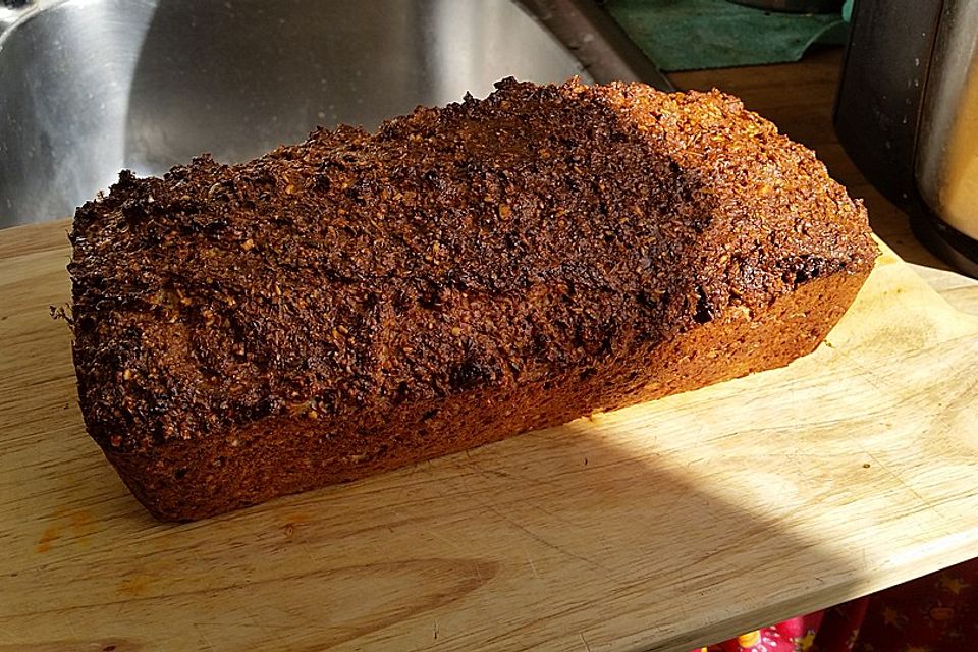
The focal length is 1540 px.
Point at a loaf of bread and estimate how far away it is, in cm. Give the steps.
Location: (442, 287)
Edge pixels: (75, 361), (852, 202)
Apparent span = sqrt((852 - 75)**2 + (361 - 202)**2) = 793 px
Actual span ~ 25.0 cm
Distance from the camera = focal length * actual span / apparent span = 1540 * 25.0 / 793 = 48.5 cm
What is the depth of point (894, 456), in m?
0.507
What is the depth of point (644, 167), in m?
0.514
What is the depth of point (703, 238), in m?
0.500
